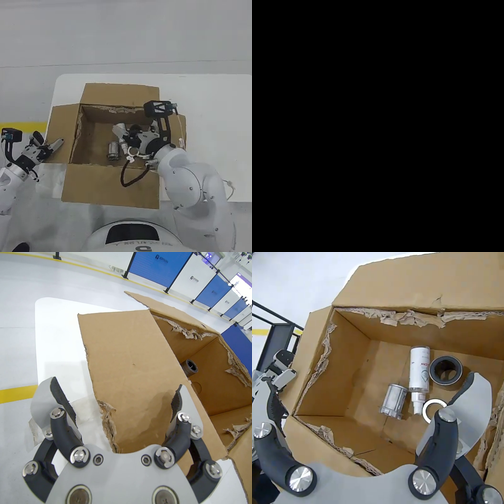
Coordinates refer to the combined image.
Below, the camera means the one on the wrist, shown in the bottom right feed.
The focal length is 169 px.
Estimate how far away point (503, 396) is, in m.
0.160
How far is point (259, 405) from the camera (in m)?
0.097
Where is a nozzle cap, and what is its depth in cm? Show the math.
Location: (418, 403)
Opposite edges: (418, 391), (418, 414)
Size in pixels = 414 - 391 = 23 px
Physical size ~ 4.4 cm
Depth = focal length * physical size / size in pixels = 169 * 4.4 / 23 = 32.3 cm
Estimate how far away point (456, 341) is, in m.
0.284
